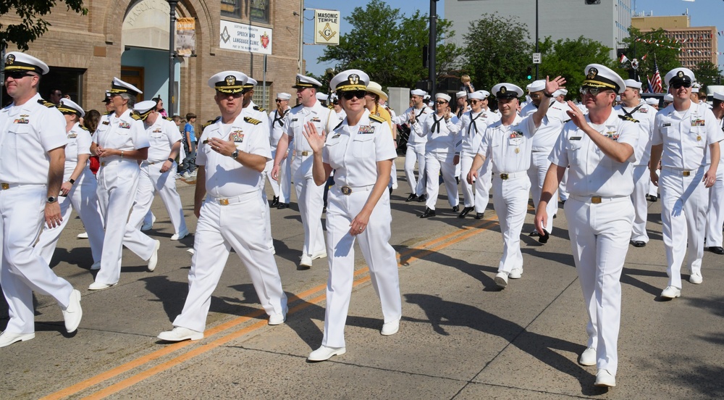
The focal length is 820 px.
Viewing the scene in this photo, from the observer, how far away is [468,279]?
8.87 metres

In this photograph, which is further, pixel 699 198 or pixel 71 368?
pixel 699 198

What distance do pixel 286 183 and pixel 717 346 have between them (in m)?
9.95

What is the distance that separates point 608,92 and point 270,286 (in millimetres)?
3071

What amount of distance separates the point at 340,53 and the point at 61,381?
2089 inches

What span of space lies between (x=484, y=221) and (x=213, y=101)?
1886 centimetres

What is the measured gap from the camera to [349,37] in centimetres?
5606

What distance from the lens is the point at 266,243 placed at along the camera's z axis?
662cm

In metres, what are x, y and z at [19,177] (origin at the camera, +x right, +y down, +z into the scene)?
(-2.65, -0.17, 6.29)

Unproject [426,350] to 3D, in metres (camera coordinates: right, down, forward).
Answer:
(0.48, 1.14, 6.16)

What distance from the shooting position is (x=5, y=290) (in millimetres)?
6371

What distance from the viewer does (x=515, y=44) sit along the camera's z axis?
56.0 meters

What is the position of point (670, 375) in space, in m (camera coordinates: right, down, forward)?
(2.11, 1.20, 5.59)

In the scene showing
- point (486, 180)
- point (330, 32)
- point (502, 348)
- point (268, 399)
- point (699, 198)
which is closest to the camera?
point (268, 399)

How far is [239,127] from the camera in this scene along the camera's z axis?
255 inches

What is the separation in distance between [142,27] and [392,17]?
1212 inches

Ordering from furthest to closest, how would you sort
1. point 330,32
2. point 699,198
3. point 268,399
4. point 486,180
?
point 330,32, point 486,180, point 699,198, point 268,399

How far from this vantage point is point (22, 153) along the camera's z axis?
6.33 meters

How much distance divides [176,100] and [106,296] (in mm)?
21928

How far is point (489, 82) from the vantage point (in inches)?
2208

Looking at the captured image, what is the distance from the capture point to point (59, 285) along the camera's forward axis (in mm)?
6465

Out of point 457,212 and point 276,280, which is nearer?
point 276,280

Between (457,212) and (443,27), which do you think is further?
(443,27)
